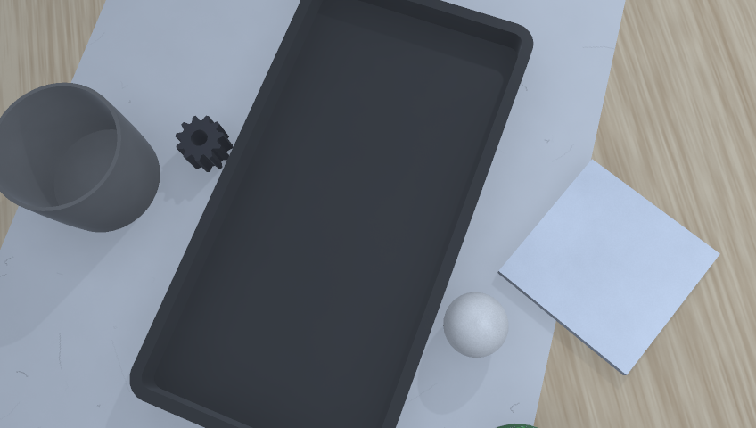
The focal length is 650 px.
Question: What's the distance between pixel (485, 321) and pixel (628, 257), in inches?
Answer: 4.3 inches

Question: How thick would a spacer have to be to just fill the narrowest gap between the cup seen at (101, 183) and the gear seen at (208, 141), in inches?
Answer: 0.8 inches

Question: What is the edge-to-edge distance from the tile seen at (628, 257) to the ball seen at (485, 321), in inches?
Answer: 0.8 inches

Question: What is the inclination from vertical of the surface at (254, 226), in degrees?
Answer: 90 degrees

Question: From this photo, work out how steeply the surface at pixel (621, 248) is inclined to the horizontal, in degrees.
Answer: 0 degrees

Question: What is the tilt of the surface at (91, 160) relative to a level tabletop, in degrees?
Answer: 0 degrees

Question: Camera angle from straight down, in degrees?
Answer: 15 degrees

